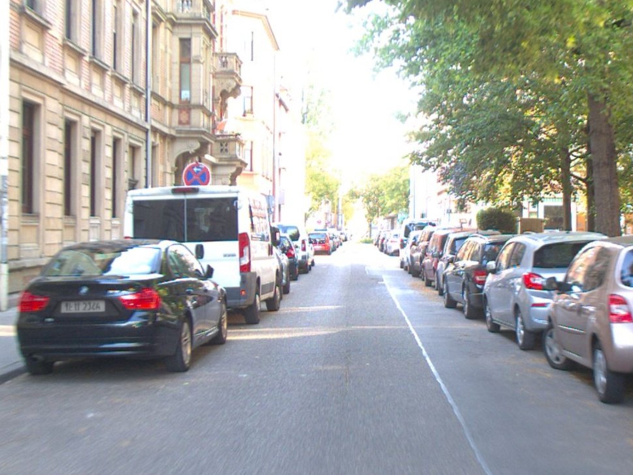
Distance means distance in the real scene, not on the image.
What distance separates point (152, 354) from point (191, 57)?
25228 mm

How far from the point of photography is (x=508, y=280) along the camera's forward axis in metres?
14.9

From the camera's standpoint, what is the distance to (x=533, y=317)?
1362cm

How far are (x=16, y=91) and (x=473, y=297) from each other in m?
8.80

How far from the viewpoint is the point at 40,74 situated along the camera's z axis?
2014 centimetres

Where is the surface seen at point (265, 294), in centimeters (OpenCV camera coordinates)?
(-87, 93, 1832)

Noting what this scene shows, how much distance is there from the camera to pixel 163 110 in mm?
34053

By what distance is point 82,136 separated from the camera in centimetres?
2396

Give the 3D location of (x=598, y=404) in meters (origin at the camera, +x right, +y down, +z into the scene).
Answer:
(2.53, 1.43, 9.36)

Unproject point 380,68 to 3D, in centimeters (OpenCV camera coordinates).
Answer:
(179, -447, 2922)

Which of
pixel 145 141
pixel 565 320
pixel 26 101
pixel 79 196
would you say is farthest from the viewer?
pixel 145 141

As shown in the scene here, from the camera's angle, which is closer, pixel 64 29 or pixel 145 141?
pixel 64 29

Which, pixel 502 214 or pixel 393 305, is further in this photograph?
pixel 502 214

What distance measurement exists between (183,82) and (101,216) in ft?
35.4

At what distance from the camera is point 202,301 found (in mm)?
12517

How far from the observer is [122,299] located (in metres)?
11.0

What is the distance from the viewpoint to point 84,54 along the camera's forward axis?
2375 cm

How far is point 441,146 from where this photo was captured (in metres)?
38.1

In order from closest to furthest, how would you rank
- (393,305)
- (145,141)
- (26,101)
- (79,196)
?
(26,101) → (393,305) → (79,196) → (145,141)

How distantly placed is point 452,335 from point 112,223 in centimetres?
1375

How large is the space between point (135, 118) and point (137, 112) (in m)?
0.88

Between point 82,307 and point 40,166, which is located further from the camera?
point 40,166

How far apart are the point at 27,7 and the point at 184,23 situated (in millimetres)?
16317
